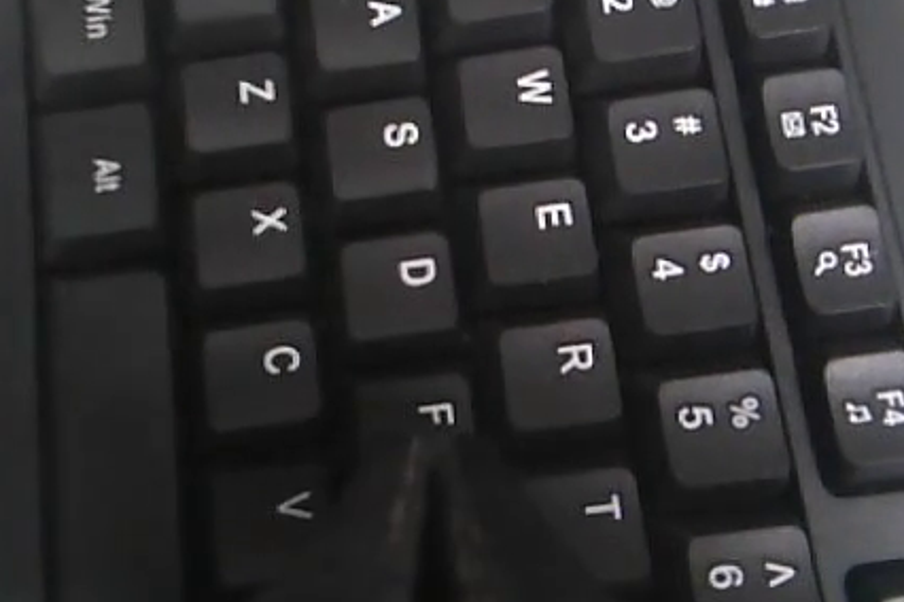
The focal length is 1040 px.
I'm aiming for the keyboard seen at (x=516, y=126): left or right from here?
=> Right
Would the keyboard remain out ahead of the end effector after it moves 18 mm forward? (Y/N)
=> Y
